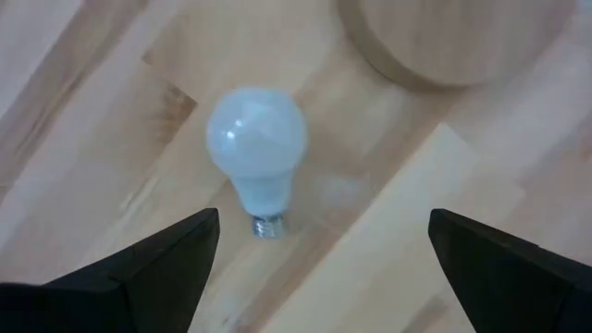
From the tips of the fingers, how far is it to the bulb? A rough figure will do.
Around 3 in.
